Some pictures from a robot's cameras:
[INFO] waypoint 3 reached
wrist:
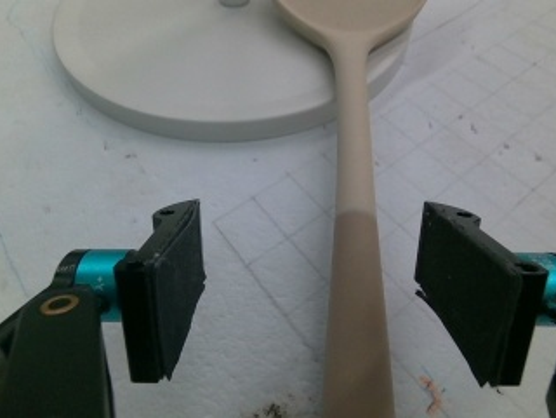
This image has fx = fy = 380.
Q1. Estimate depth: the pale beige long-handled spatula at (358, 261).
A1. I'd say 104 mm.

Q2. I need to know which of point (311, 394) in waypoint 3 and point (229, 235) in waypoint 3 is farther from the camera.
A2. Point (229, 235) in waypoint 3 is further.

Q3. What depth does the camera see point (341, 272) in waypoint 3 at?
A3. Estimated at 105 mm.

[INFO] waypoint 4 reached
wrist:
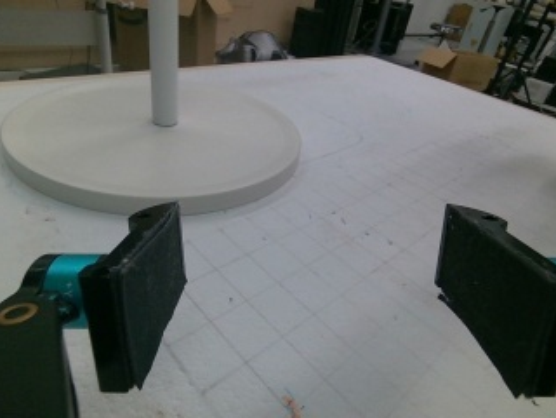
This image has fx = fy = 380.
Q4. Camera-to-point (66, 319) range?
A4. 72 mm, roughly.

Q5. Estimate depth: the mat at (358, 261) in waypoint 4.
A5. Looks like 207 mm.

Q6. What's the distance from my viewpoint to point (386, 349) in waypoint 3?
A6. 92 mm.

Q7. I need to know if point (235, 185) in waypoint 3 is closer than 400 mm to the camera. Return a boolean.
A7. true

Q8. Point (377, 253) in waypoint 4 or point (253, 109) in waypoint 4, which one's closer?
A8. Point (377, 253) in waypoint 4 is the nearer one.

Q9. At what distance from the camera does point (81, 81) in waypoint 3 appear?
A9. That's 188 mm.

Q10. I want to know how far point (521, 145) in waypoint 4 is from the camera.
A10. The depth is 407 mm.

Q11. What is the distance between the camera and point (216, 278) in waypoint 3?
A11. The camera is 143 mm from point (216, 278) in waypoint 3.

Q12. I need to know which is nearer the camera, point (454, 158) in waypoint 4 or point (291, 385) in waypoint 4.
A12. Point (291, 385) in waypoint 4.

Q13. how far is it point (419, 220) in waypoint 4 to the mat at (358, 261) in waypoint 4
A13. I'd say 70 mm.

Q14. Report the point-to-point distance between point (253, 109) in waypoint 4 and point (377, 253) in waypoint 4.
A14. About 190 mm, straight-line.

